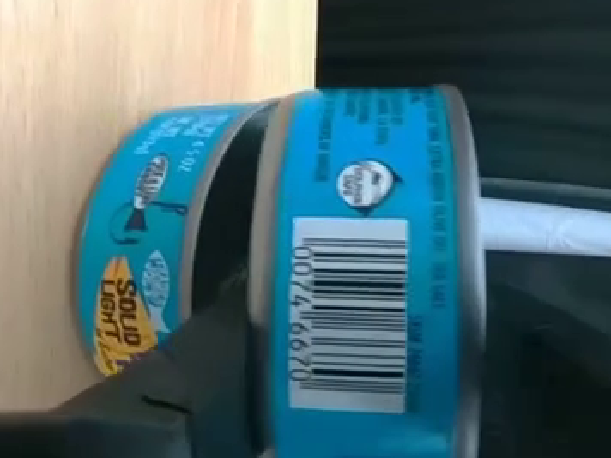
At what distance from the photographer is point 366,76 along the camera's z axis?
1.10 metres

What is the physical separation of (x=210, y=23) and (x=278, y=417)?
114 millimetres

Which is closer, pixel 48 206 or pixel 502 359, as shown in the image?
pixel 502 359

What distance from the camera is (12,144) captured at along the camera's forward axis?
0.10m

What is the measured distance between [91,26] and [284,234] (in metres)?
0.07

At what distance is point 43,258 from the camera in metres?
0.11

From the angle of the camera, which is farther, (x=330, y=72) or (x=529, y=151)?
(x=330, y=72)

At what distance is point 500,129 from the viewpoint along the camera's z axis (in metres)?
0.98

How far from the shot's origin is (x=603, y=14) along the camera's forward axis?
2.856 ft

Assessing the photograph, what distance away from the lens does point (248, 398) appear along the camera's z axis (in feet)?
0.28

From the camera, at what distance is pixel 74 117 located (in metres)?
0.12

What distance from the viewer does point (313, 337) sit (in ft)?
0.27

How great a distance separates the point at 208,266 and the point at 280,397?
1.27 inches

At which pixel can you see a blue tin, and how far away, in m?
(364, 297), 0.082 m

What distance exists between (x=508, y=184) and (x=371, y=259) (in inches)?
38.44

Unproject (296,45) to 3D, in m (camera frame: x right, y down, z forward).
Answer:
(-0.003, -0.068, 0.203)

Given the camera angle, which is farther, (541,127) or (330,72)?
(330,72)

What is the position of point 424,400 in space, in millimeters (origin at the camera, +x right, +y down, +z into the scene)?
(17, 25, 81)
